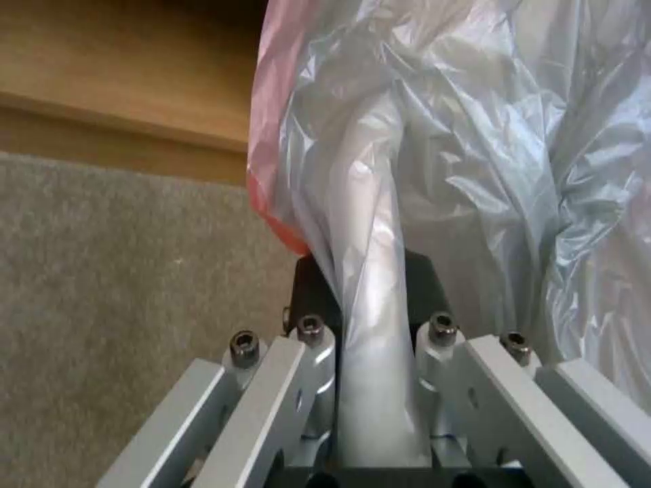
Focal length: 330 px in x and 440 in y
| camera depth of the spot at column 53, row 238 | 33.7 cm |
| the spot at column 51, row 460 depth | 28.9 cm |
| distance the spot at column 146, row 309 to the spot at column 53, row 238 | 10.6 cm |
| the spot at column 146, row 309 distance from viewpoint | 35.3 cm |
| measured depth of the spot at column 99, row 247 | 35.2 cm |
| the spot at column 51, row 183–the spot at column 99, row 247 distance | 7.3 cm |
